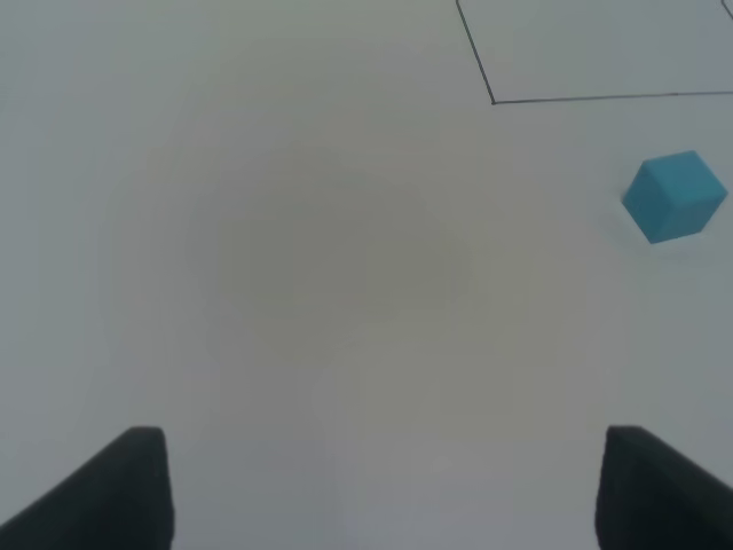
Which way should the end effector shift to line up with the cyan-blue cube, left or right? right
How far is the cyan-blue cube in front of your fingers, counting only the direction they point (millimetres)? 320
